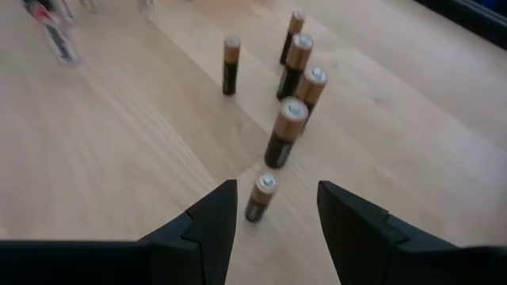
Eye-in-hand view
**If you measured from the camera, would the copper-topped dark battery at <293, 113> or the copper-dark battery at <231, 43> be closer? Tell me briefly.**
The copper-topped dark battery is closer to the camera.

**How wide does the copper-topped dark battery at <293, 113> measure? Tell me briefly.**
0.013 m or so.

